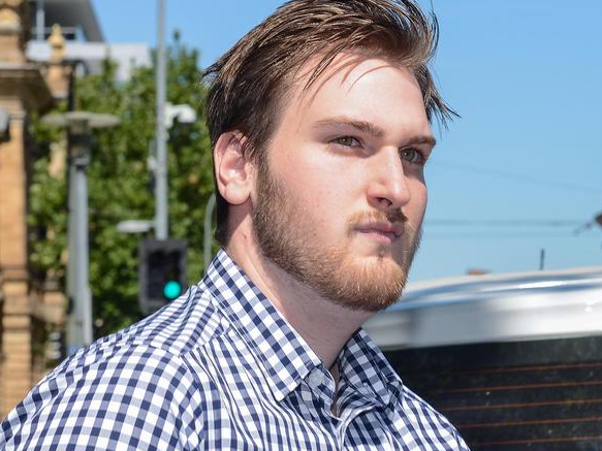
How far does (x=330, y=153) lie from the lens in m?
2.61

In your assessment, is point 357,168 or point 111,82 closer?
point 357,168

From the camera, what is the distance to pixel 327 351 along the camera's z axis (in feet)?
8.95

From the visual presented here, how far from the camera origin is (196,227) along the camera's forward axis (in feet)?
165

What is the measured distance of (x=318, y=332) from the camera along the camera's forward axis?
2700 mm

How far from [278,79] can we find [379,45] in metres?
0.19

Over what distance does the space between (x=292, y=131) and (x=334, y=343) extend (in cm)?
38

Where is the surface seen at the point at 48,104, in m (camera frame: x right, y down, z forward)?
(-9.65, -4.61, 60.04)

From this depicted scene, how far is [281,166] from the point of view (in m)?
2.67

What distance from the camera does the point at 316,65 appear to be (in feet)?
8.65

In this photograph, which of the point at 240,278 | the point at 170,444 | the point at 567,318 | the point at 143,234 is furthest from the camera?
the point at 143,234

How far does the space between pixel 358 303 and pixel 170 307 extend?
1.06 feet

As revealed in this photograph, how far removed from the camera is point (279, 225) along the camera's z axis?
2.68m

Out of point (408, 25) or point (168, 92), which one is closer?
point (408, 25)

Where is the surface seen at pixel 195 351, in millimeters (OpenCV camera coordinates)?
(-163, 195, 2429)

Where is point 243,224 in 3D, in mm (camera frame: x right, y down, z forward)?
(-103, -2, 2790)

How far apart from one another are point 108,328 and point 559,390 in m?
46.0

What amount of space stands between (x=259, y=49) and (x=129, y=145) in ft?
165

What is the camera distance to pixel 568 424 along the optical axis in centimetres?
497

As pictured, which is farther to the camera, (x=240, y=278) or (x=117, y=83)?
(x=117, y=83)

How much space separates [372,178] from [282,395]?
404 millimetres

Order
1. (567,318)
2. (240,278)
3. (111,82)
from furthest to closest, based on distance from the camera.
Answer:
(111,82) → (567,318) → (240,278)

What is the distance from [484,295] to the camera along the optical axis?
5.20 m
